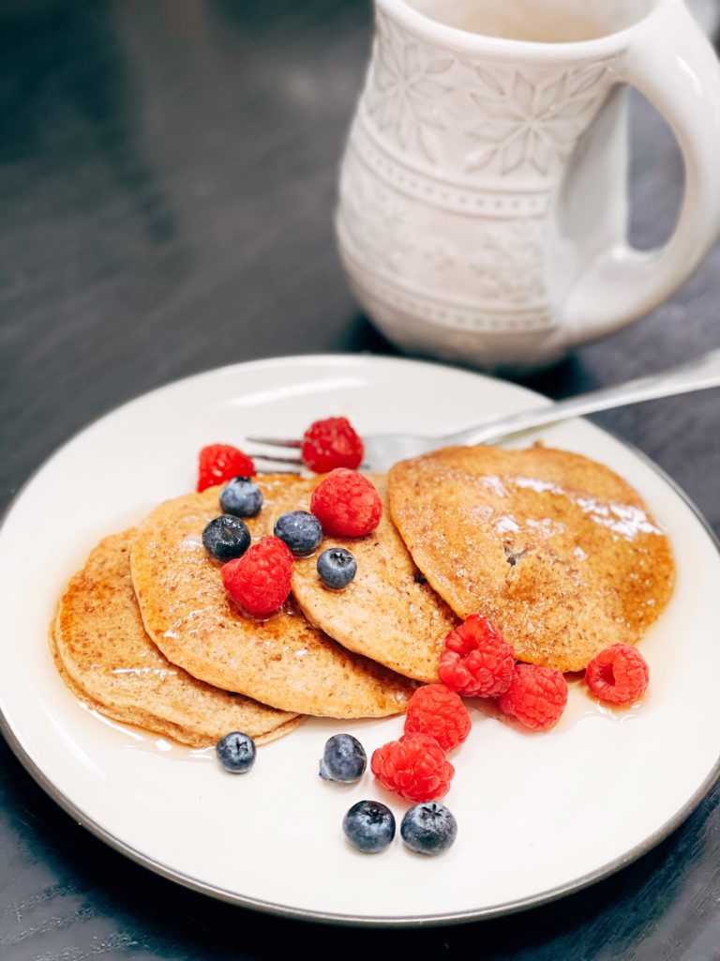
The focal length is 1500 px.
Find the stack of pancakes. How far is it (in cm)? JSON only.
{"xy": [392, 605], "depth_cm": 41.4}
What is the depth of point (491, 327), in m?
0.496
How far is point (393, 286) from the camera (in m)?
0.496
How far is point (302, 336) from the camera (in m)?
0.559
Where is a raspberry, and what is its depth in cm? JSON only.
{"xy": [476, 659], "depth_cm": 39.6}
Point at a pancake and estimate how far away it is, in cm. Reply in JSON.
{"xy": [534, 548], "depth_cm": 43.0}
